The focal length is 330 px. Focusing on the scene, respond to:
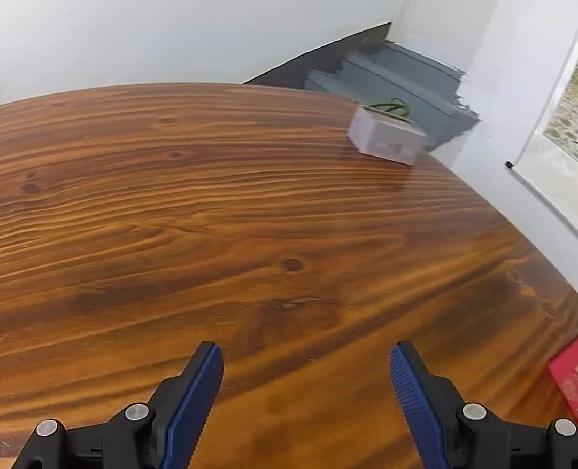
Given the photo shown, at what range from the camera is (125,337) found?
180 millimetres

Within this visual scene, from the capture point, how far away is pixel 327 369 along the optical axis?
7.74 inches

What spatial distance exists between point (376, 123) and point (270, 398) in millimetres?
420

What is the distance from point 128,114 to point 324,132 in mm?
315

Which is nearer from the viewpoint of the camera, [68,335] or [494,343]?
[68,335]

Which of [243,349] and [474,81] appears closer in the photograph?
[243,349]

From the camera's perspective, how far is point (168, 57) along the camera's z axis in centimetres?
147.5

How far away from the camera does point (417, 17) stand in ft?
5.280

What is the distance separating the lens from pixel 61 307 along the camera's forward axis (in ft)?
0.590

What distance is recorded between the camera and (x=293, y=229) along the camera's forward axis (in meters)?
0.302

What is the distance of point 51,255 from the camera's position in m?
0.209

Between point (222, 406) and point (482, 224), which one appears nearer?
point (222, 406)

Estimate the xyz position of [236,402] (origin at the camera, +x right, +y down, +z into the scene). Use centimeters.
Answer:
(-3.1, 9.4, 16.6)

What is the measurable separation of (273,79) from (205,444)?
6.440 ft

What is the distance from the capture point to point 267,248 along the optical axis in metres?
0.274

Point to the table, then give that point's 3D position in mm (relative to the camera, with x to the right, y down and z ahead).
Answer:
(140,217), at (-129, -16, 266)

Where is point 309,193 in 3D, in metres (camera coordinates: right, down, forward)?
(0.023, -0.045, 0.359)

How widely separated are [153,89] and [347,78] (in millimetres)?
1594
